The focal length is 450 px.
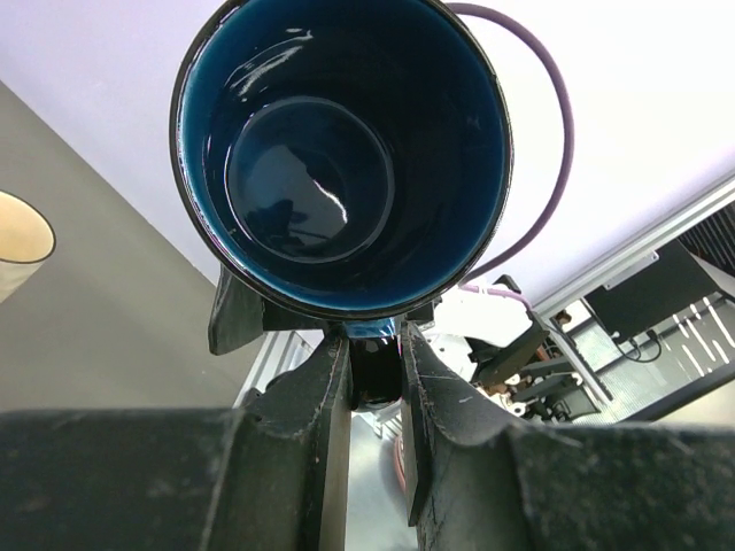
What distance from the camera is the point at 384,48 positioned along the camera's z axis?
5.13 inches

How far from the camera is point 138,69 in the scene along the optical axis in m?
0.688

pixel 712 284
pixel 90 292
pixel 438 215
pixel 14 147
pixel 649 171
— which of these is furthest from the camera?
pixel 712 284

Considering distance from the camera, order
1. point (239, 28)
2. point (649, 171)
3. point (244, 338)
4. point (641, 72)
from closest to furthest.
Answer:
point (239, 28)
point (244, 338)
point (641, 72)
point (649, 171)

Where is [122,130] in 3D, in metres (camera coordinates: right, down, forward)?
(-0.409, -0.238, 0.723)

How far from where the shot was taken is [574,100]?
2.272 ft

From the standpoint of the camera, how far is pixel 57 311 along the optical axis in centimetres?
49.2

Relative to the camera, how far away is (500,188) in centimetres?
12.5

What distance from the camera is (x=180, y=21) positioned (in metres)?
0.662

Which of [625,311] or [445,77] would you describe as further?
[625,311]

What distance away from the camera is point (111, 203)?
2.232 feet

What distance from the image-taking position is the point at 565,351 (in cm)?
98.4

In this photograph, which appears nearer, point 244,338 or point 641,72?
point 244,338

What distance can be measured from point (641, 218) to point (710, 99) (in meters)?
0.201

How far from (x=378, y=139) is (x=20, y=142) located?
0.667m

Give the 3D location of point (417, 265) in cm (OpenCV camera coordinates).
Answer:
(1.4, -0.3, 13.8)

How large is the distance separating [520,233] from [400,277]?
0.695 metres

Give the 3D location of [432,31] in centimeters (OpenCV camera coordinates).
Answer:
(1.6, -6.5, 11.9)

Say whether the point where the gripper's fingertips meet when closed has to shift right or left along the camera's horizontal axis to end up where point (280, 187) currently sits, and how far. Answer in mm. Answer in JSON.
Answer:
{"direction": "left", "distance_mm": 34}

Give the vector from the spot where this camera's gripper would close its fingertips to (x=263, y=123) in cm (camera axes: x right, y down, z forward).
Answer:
(-3.8, -7.1, 0.4)

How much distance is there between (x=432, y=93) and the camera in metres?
0.136

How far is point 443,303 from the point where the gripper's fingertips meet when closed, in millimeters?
310

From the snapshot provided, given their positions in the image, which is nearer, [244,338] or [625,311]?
[244,338]

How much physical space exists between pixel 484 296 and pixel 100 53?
679mm

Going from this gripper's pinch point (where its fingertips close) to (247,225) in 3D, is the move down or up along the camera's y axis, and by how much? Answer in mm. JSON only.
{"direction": "up", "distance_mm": 37}

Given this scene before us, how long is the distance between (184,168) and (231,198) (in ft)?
0.170

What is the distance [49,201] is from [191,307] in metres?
0.230
